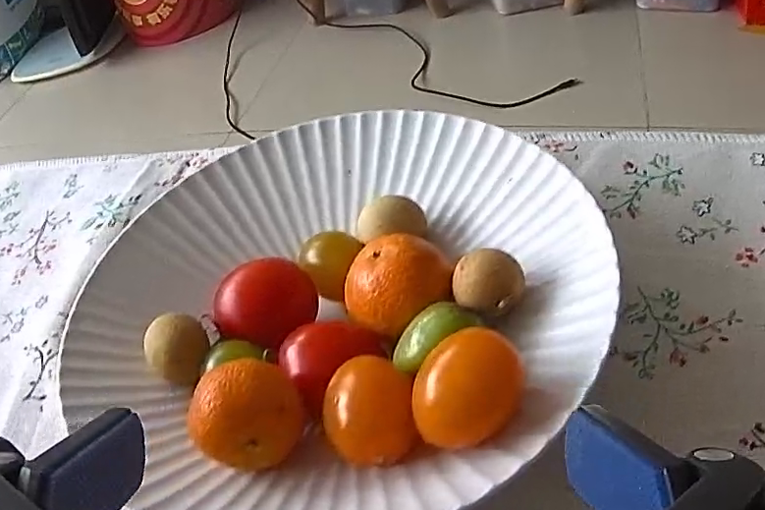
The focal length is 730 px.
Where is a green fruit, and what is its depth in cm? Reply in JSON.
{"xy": [439, 321], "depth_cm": 22.8}
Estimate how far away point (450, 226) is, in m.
0.29
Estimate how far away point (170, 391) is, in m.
0.26
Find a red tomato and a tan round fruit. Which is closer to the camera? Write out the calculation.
Red tomato: at (264, 299), depth ~ 26.6 cm
Tan round fruit: at (488, 281), depth ~ 23.9 cm
Comparison: 23.9 < 26.6
Answer: tan round fruit
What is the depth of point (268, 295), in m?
0.27
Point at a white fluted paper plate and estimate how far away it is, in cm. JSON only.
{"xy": [488, 188], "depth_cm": 29.0}
